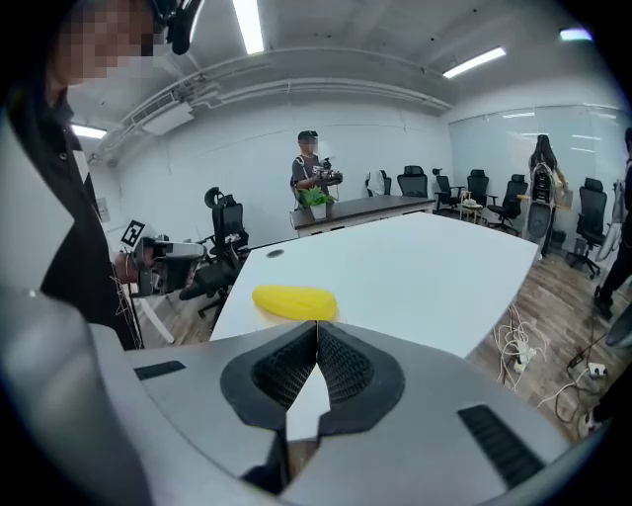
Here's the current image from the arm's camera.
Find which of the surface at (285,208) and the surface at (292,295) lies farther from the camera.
The surface at (285,208)
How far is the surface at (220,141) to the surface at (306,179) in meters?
Around 2.28 m
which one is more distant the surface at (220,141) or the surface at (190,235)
The surface at (190,235)
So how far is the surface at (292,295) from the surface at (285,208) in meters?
Around 2.81 m
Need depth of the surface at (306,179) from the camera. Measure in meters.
Around 1.53 m
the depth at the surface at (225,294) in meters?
Around 1.30 m
